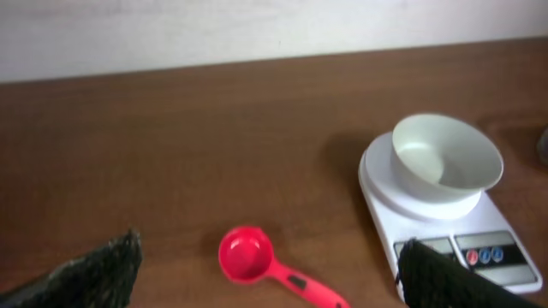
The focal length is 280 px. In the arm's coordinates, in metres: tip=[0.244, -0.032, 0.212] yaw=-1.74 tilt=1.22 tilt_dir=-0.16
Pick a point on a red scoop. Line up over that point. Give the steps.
Red scoop: pixel (248, 261)
Spot straight below the gripper: below the picture
Offset right in the picture: about -0.031 m
Offset up in the picture: about 0.087 m
Picture right, in the arm's axes = (cos(yaw), sin(yaw)) = (cos(-1.74), sin(-1.74)) = (-0.168, -0.986)
Picture up, in the arm's axes = (-sin(yaw), cos(yaw)) = (0.986, -0.168)
Move = offset right * picture right + offset up * picture up = -0.031 * (-0.168, -0.986) + 0.087 * (0.986, -0.168) = (0.091, 0.016) m
Target = tip + move = (0.244, -0.032) + (0.091, 0.016) = (0.335, -0.016) m
Distance to move = sqrt(0.091^2 + 0.016^2) = 0.092 m
Lined up before the move (within 0.02 m)? 0.092 >= 0.02, so no
